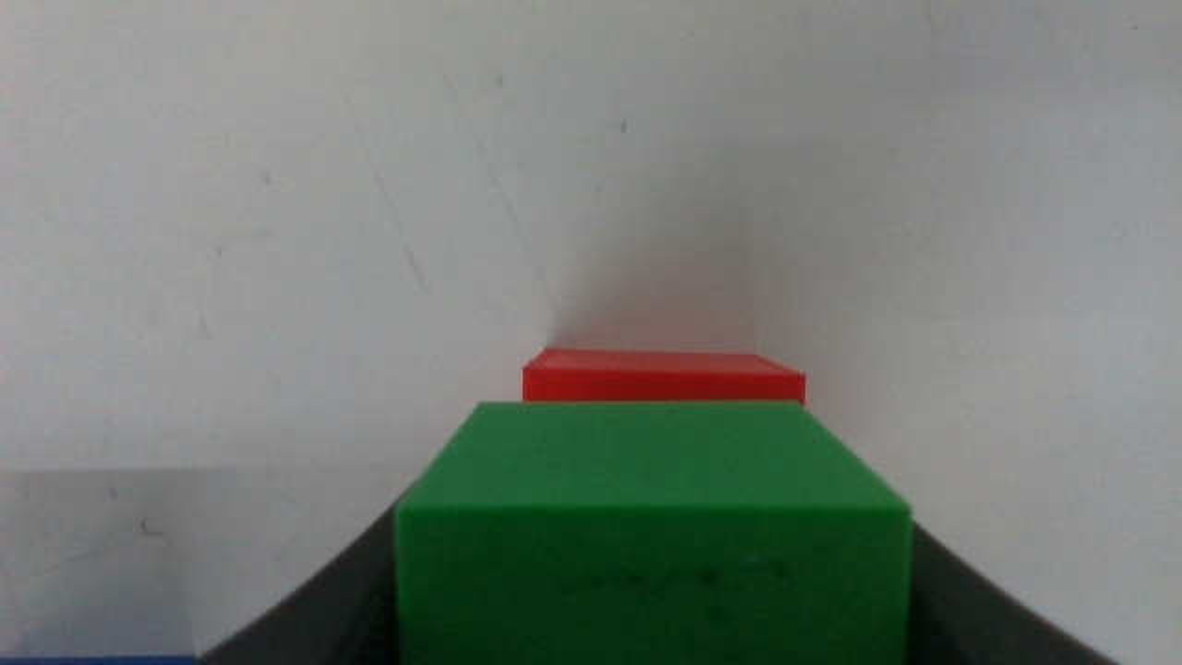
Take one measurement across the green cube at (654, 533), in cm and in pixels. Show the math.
Physical span ~ 5.8 cm
Endpoints: (396, 533), (911, 533)
Span in pixels = 911 - 396 = 515 px
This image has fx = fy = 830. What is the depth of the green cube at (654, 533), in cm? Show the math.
Depth = focal length * physical span / span in pixels = 830 * 5.8 / 515 = 9.3 cm
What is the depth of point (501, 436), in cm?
12.0
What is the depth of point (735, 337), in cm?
19.6
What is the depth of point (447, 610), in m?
0.089
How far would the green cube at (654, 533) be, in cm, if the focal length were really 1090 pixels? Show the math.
Depth = focal length * physical span / span in pixels = 1090 * 5.8 / 515 = 12.3 cm
